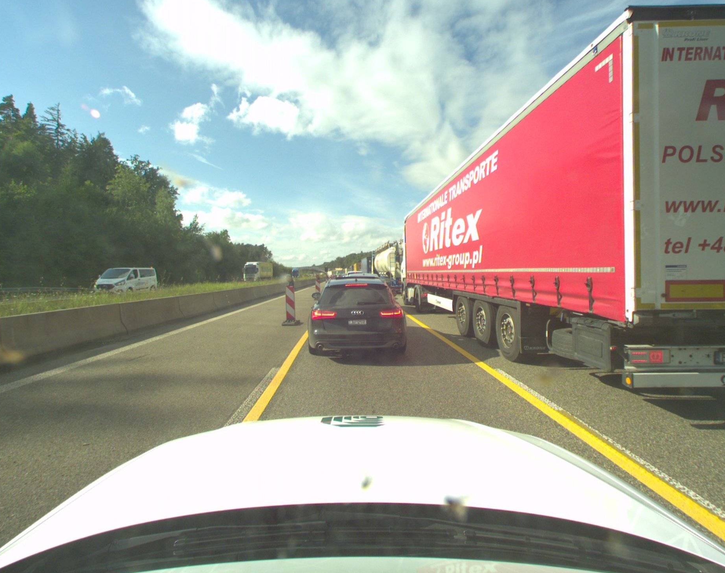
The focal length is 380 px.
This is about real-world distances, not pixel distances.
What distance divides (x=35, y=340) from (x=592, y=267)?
31.1 feet

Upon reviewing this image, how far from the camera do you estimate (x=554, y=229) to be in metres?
4.93

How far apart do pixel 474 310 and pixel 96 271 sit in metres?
46.1

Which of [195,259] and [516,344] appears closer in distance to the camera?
[516,344]

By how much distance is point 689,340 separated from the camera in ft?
16.1

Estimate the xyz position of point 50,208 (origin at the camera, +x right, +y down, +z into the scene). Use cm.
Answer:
(-3042, -748, 3544)

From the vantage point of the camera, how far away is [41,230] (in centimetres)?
3371

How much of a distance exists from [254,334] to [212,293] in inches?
316

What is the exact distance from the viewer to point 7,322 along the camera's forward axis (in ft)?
21.8

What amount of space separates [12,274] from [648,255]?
41334 mm

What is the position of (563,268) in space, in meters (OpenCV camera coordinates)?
(2.50, -0.23, 4.86)

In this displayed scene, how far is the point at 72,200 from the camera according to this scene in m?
37.5

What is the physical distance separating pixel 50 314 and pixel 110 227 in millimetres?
42401

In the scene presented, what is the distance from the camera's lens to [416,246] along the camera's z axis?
47.6 feet

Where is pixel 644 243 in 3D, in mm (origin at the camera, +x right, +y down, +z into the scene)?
(2532, -386, 3525)

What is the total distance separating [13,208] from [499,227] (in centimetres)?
4352

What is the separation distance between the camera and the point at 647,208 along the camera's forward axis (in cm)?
364

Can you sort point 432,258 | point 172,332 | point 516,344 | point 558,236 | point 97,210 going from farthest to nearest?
1. point 97,210
2. point 432,258
3. point 172,332
4. point 516,344
5. point 558,236

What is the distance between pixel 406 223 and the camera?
1672 cm

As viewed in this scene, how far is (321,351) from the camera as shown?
6539 millimetres

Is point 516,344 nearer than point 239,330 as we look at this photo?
Yes

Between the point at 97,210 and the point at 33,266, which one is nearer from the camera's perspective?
the point at 33,266

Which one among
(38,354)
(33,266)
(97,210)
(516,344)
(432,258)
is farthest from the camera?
(97,210)
